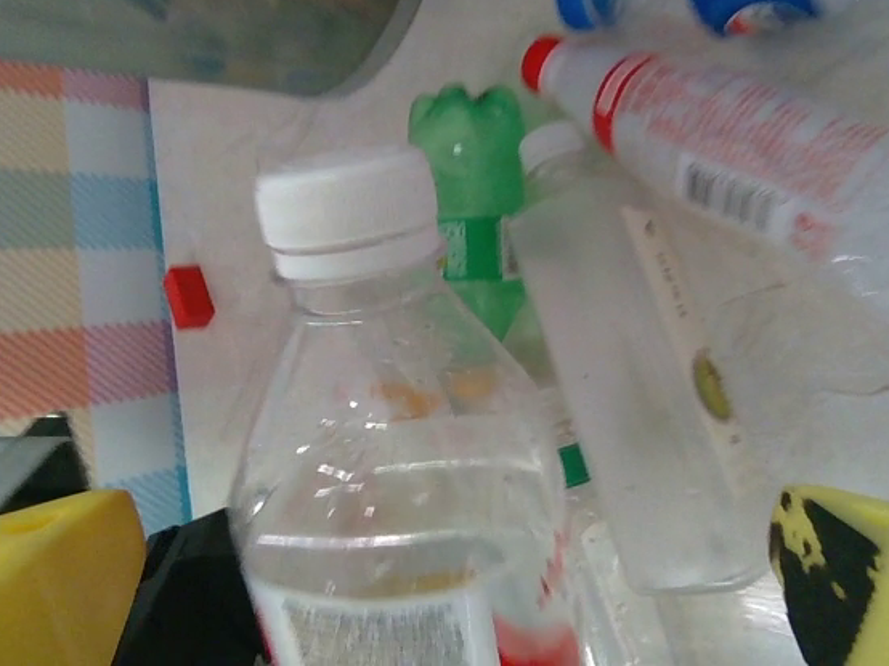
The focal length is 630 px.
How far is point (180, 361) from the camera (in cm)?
68.8
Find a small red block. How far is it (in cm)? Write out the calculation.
Position in the image: (185, 288)
Edges: (178, 266), (198, 327)
Size in the image = √((198 - 178)² + (327 - 266)²) = 64 px
Actual size ≈ 6.4 cm
Distance from the camera = focal length × actual size / size in the image = 630 × 6.4 / 64 = 63.0 cm
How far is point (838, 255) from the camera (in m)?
0.19
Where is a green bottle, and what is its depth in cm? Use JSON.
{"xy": [467, 135], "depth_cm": 31.2}
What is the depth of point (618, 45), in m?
0.30
